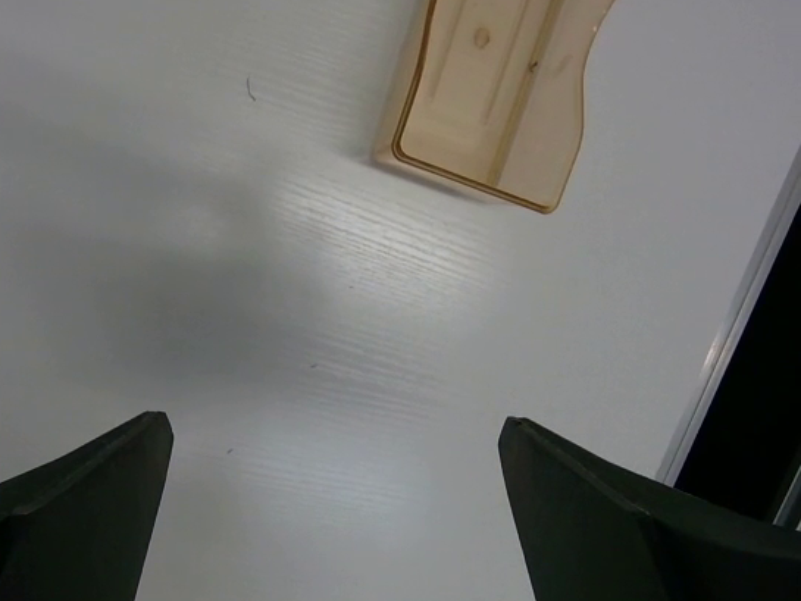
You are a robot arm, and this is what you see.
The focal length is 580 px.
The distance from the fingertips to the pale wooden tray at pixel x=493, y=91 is 9.2 inches.
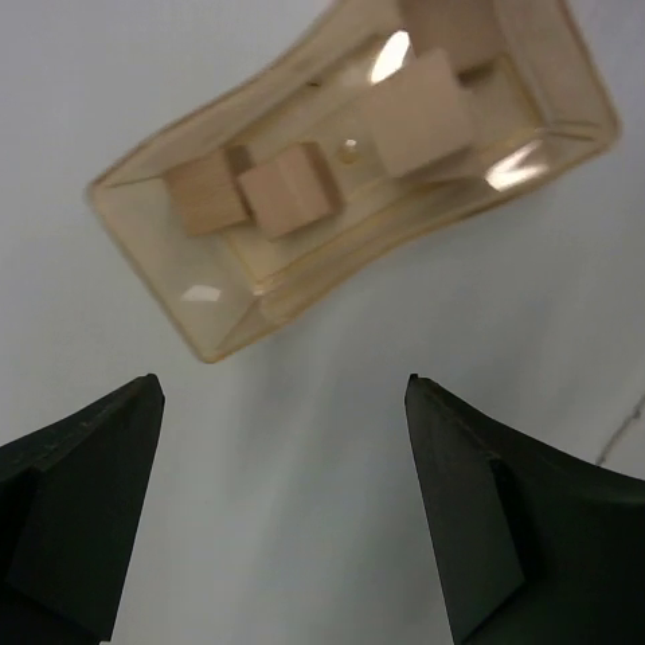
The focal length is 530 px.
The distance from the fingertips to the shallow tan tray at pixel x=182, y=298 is 5.4 inches.
